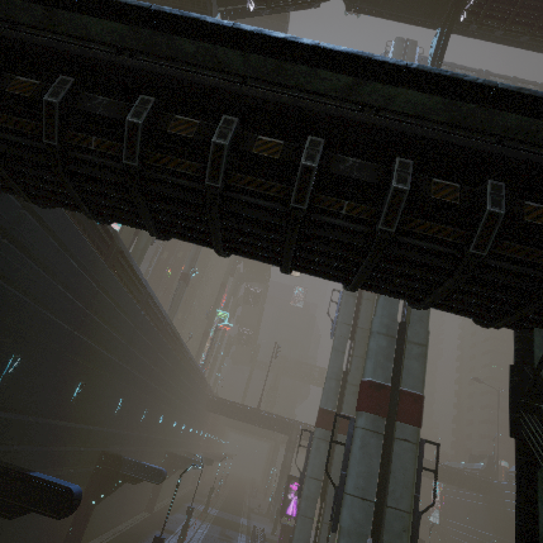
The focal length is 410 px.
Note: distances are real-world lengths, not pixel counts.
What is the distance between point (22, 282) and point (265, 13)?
17176mm

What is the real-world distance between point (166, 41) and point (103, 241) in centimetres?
1260

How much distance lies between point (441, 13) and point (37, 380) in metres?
25.0

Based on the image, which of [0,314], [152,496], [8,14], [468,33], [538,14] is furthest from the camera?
[152,496]

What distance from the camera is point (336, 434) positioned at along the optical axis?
23.7 meters

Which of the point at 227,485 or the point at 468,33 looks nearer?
the point at 468,33

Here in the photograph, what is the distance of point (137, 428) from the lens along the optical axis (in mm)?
28326

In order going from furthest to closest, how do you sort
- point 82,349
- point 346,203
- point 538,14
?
point 538,14 > point 82,349 > point 346,203

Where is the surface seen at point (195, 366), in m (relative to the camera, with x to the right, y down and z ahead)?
(-8.20, 10.11, 44.62)

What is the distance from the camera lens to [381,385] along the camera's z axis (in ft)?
47.9

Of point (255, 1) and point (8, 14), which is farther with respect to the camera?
point (255, 1)

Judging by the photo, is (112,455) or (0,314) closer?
(0,314)

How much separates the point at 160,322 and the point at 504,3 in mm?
26626

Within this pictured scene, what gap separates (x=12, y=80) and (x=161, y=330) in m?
23.3

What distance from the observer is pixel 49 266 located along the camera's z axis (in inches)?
507

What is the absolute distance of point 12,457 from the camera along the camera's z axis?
14.2 meters

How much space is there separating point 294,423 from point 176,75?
56020 millimetres

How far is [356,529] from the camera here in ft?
42.5

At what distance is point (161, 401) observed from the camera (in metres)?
31.9

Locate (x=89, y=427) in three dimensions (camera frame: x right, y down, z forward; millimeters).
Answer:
(-8643, 7313, 19821)

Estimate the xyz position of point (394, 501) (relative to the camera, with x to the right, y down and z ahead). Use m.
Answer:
(3.88, 7.22, 13.27)

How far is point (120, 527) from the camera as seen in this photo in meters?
29.8

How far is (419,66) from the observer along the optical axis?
212 inches
